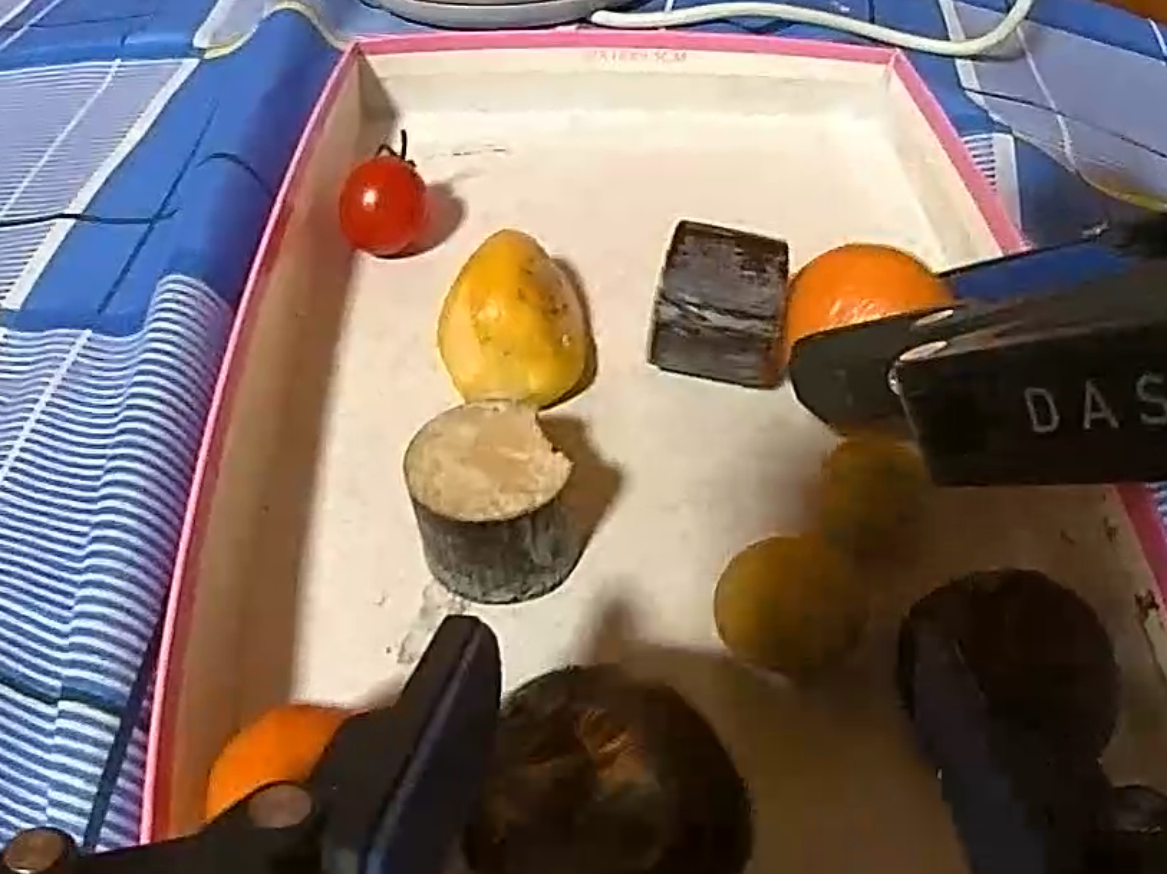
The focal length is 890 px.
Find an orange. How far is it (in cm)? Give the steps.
Pixel: (857, 292)
Edge pixels: (786, 312), (925, 265)
Size in pixels = sqrt((925 - 786)^2 + (312 - 265)^2) = 147 px
Actual size: about 3.2 cm
Distance from the camera = focal length * actual size / size in pixels = 890 * 3.2 / 147 = 19.4 cm
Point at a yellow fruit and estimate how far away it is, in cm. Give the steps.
Pixel: (513, 320)
Edge pixels: (441, 308), (592, 330)
Size in pixels = sqrt((592 - 441)^2 + (330 - 308)^2) = 153 px
Actual size: about 3.5 cm
Distance from the camera = focal length * actual size / size in pixels = 890 * 3.5 / 153 = 20.4 cm
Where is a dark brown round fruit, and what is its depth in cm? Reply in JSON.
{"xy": [613, 823], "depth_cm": 11.1}
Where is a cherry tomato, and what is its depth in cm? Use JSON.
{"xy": [383, 205], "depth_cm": 21.5}
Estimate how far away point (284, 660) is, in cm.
15.2
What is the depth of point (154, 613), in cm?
13.3
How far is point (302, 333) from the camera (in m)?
0.198
